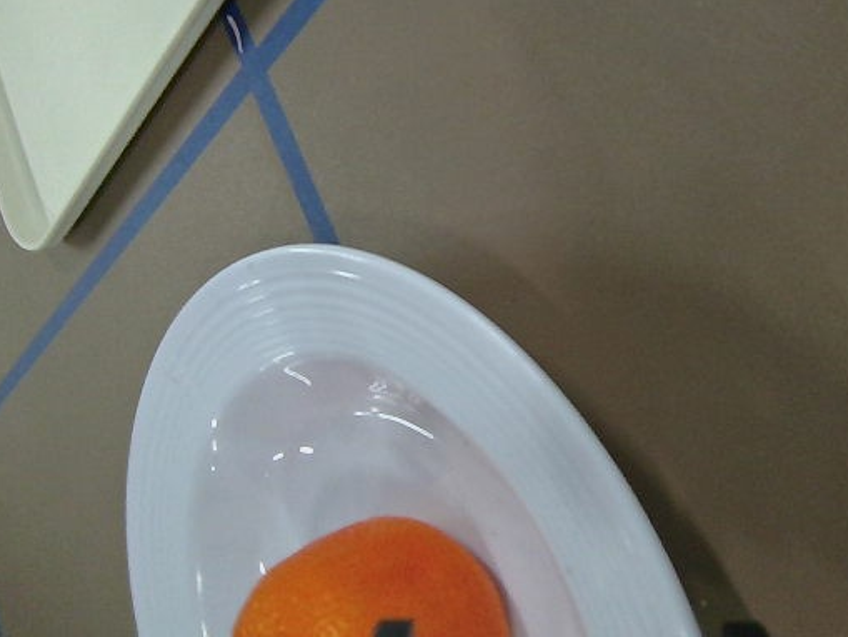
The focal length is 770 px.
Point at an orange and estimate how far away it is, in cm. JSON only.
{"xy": [367, 579], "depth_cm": 17.8}
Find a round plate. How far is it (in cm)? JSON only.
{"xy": [182, 421], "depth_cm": 24.7}
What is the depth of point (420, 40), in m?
0.217
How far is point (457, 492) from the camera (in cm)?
20.3
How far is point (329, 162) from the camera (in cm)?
24.5
